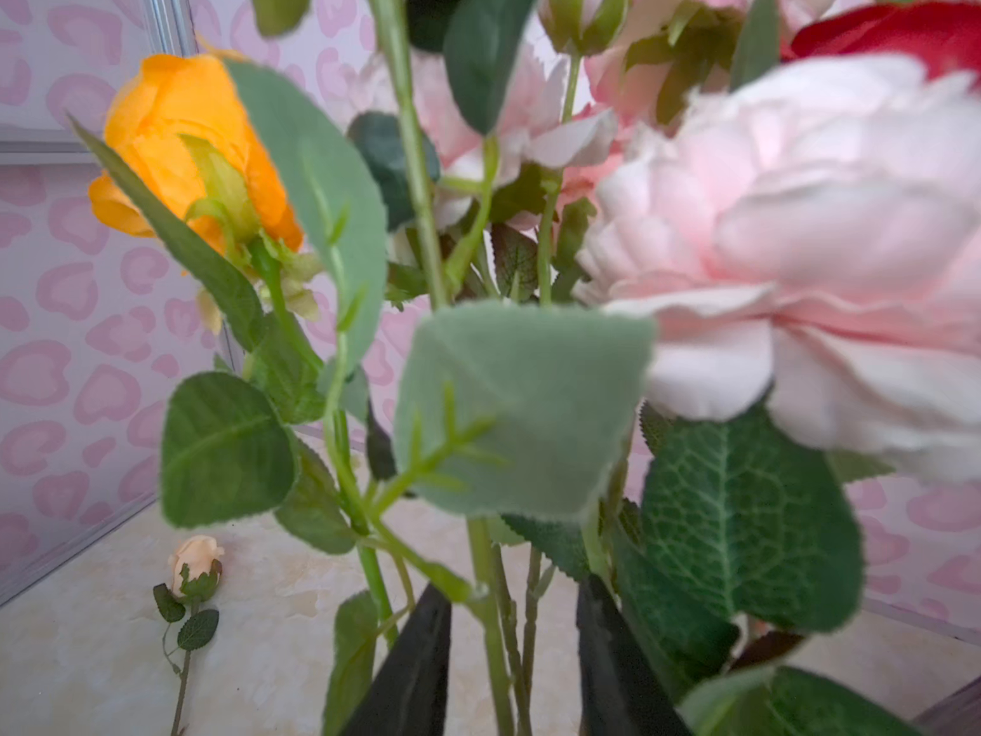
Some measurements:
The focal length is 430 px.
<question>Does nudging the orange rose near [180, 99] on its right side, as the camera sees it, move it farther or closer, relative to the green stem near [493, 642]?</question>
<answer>farther</answer>
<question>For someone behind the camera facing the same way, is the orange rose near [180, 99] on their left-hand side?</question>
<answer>yes</answer>
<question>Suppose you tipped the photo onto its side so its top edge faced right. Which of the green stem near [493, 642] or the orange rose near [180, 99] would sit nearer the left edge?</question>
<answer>the green stem</answer>
